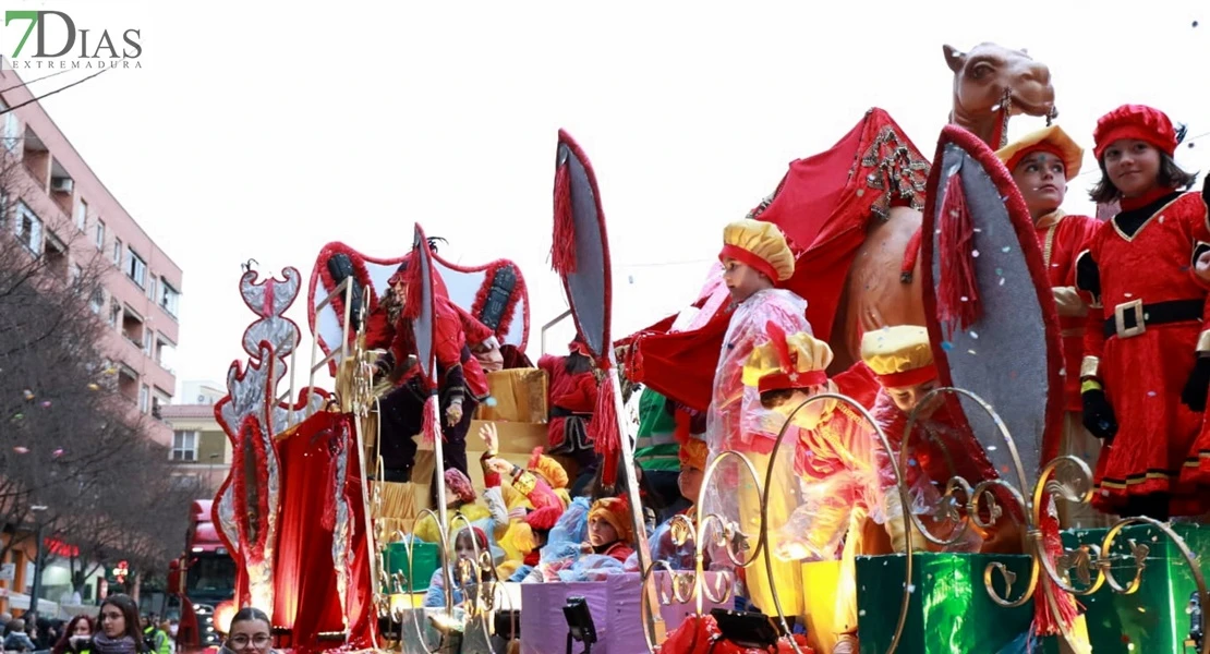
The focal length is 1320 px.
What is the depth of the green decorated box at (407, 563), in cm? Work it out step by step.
Opposite edges: (382, 566), (440, 566)
Actual size ≈ 32.3 cm
Size in pixels = 440 − 382 = 58 px
Depth = focal length × actual size ÷ size in pixels = 1320 × 32.3 ÷ 58 = 735.1 cm
